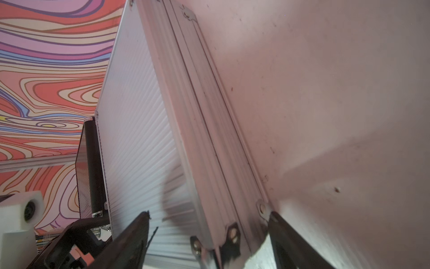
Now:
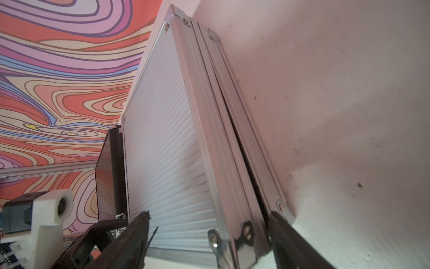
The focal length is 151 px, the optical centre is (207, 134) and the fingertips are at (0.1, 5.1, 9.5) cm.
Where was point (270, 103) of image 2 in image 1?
[247, 95]
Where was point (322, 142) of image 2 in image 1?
[299, 141]
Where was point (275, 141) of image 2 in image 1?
[251, 138]
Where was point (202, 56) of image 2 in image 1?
[175, 37]
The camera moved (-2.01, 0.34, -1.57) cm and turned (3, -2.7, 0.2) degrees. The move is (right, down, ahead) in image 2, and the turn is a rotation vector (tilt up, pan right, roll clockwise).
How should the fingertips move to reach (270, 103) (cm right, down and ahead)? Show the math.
Match in image 1: (247, 95)
Lens distortion: small
Without the rotation = (247, 95) rotated by (-3, 2.7, -0.2) degrees = (254, 103)
Parallax in x = 254 - 270 = -16 px
Pixels from centre = 254 - 207 = 47 px
Depth = (focal length × move right - pixels from centre × move ahead) / parallax = (151 × (-2.01) - 47 × (-1.57)) / (-16) = (-303.51 - (-73.79)) / (-16) = -229.72 / (-16) = 14.4 cm
Right of the camera ≈ 6.0 cm
Down from the camera ≈ -2.8 cm
Offset = (right, down, depth) - fingertips = (6.0, -2.8, 14.4) - (0.1, 5.1, 9.5) = (5.9, -7.9, 4.9) cm
Between the fingers? no
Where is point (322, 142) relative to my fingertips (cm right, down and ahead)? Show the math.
Match in image 1: (299, 141)
Lens distortion: small
Without the rotation = (299, 141) rotated by (-3, 2.7, -0.2) degrees = (309, 149)
Parallax in x = 309 - 322 = -13 px
Pixels from centre = 309 - 207 = 102 px
Depth = (focal length × move right - pixels from centre × move ahead) / parallax = (151 × (-2.01) - 102 × (-1.57)) / (-13) = (-303.51 - (-160.14)) / (-13) = -143.37 / (-13) = 11.0 cm
Right of the camera = (x - centre x) × depth / focal length = (322 - 207) × 11.0 / 151 = 8.4 cm
Down from the camera = (y - centre y) × depth / focal length = (142 - 134) × 11.0 / 151 = 0.6 cm
Offset = (right, down, depth) - fingertips = (8.4, 0.6, 11.0) - (0.1, 5.1, 9.5) = (8.3, -4.5, 1.5) cm
Between the fingers? no
